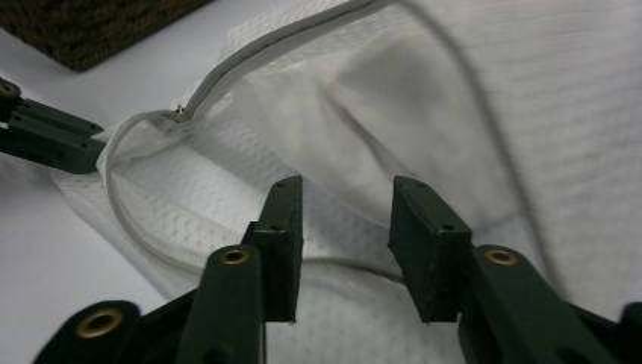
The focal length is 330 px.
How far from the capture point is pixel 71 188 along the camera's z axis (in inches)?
6.69

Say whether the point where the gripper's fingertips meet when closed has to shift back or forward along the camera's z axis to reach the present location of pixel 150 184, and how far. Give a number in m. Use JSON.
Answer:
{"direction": "forward", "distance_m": 0.062}

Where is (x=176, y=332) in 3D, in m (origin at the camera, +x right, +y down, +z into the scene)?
(-0.027, 0.028, 0.061)

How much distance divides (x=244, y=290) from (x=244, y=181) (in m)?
0.122

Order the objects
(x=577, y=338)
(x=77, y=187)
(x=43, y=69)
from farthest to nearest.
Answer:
(x=43, y=69)
(x=77, y=187)
(x=577, y=338)

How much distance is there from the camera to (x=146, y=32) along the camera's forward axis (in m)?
0.256

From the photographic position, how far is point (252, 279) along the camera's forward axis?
0.060 metres

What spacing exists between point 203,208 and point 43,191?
0.309 ft

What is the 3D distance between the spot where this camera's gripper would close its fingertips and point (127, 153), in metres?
0.136

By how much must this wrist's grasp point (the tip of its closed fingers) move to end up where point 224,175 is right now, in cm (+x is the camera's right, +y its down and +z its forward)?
(-6.0, -1.0, 6.5)

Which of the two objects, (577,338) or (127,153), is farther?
(127,153)

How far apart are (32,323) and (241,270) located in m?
0.142

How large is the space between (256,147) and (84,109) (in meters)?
0.125

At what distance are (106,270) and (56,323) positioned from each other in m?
0.027

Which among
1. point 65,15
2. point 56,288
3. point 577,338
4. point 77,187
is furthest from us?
point 65,15

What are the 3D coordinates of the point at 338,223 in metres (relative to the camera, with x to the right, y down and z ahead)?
(0.008, 0.018, 0.144)

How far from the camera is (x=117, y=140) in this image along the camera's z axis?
17.2 cm

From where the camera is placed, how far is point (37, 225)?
16.8cm

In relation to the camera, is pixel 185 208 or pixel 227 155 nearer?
pixel 185 208

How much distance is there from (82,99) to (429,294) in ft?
0.819

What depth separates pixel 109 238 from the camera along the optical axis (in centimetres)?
15.9

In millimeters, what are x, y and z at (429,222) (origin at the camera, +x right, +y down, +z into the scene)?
(25, 9, 77)

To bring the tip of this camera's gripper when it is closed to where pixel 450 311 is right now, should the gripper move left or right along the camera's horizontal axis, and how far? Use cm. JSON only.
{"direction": "right", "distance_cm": 2.1}

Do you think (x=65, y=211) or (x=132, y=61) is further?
(x=132, y=61)

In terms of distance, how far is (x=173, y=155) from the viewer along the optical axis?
7.27 inches

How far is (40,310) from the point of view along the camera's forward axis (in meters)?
0.144

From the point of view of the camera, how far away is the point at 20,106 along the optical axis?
15.8 centimetres
